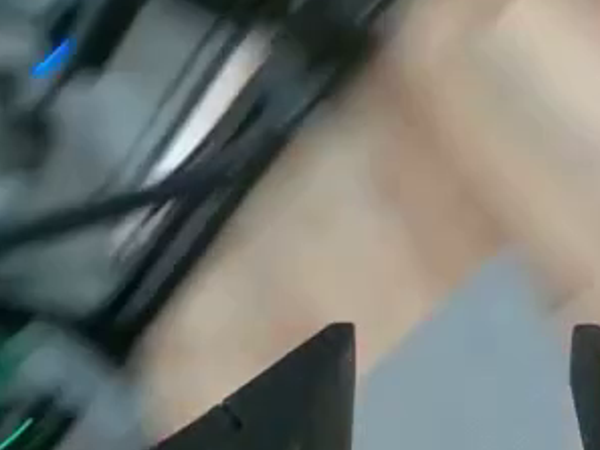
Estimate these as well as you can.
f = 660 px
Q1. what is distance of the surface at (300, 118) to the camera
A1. approx. 0.525 m

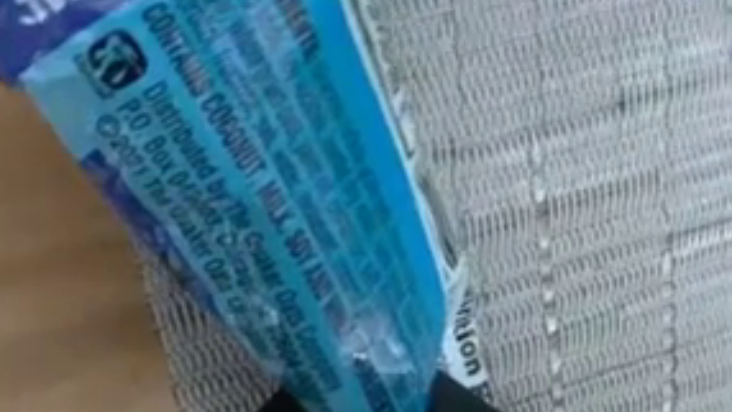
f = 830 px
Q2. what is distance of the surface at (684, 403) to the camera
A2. approx. 0.139 m

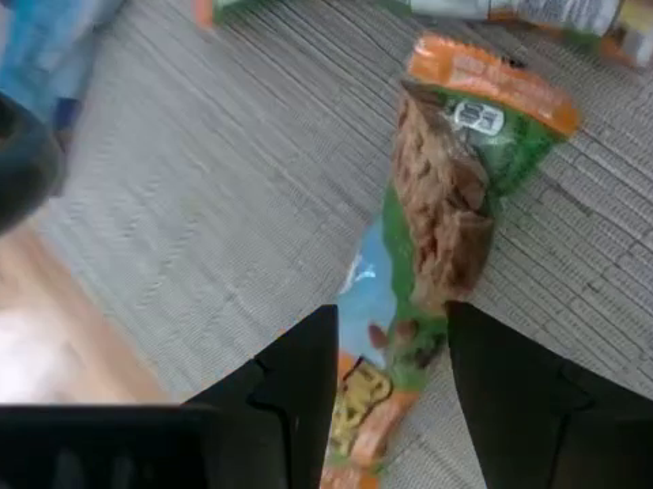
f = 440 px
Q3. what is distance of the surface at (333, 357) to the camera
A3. approx. 0.094 m

